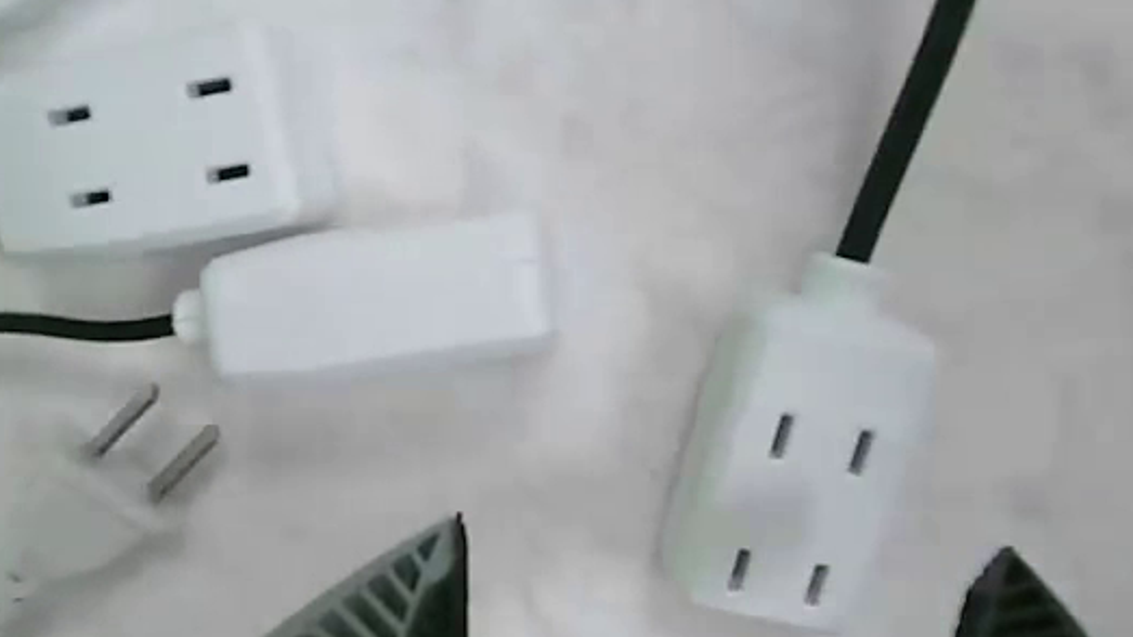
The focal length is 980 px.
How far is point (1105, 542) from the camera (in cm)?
15.1
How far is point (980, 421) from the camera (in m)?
0.146
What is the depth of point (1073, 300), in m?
0.140
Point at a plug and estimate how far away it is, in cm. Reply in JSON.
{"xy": [815, 399], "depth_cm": 14.5}
